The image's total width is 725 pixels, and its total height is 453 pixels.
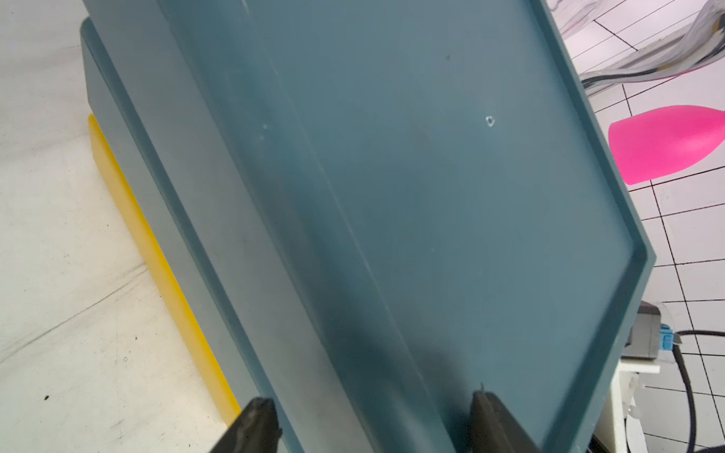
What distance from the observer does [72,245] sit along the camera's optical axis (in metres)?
0.226

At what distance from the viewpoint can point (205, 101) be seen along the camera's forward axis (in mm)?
76

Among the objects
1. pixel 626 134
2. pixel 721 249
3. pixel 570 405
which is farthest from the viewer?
pixel 721 249

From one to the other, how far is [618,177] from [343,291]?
0.560 feet

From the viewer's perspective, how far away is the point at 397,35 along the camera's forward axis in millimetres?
111

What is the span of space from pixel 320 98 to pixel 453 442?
0.088 m

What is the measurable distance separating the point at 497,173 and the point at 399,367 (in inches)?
3.14

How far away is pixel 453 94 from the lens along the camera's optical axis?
12.3 cm

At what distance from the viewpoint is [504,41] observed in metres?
0.149

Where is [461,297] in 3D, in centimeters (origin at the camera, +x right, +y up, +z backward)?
(2.9, -1.9, -10.6)

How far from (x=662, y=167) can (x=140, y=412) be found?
0.558 m

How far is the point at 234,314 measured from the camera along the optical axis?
0.136 meters

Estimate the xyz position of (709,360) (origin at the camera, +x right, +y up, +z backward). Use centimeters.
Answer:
(56.2, -20.2, -59.6)

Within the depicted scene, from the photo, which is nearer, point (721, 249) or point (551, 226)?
point (551, 226)

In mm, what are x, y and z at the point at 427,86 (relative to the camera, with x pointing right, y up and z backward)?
(21, 43, -116)

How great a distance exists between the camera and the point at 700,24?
32.5 centimetres

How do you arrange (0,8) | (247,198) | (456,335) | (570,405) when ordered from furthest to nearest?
1. (0,8)
2. (570,405)
3. (456,335)
4. (247,198)

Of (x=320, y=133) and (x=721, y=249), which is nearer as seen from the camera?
(x=320, y=133)

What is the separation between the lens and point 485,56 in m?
0.139

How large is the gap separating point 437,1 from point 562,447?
0.484 ft

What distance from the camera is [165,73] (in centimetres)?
8.6

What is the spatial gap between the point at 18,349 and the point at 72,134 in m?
0.127

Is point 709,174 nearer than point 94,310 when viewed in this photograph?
No
